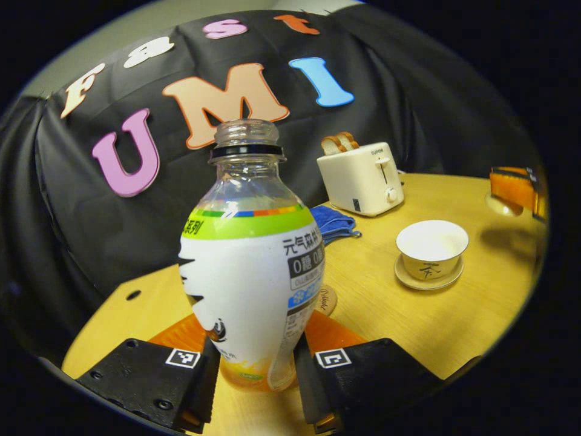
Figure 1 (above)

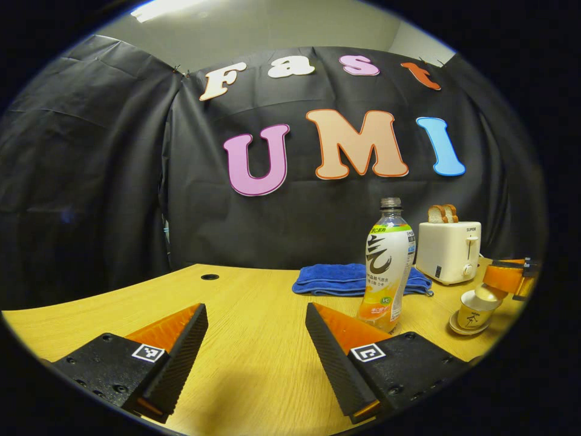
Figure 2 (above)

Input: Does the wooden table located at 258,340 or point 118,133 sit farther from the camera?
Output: point 118,133
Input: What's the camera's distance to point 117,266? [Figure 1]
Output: approx. 50.3 centimeters
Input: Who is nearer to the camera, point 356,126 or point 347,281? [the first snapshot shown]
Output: point 347,281
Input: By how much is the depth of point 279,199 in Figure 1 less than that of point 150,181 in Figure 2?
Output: 59.6 centimeters
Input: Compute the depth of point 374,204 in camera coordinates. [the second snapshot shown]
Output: approx. 67.3 centimeters
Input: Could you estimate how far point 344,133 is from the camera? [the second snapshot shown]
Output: approx. 65.2 centimeters
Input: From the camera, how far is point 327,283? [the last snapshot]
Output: approx. 43.5 centimeters
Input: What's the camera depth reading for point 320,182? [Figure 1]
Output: approx. 69.2 centimeters
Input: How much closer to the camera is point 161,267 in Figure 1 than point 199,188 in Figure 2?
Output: 14.5 centimeters
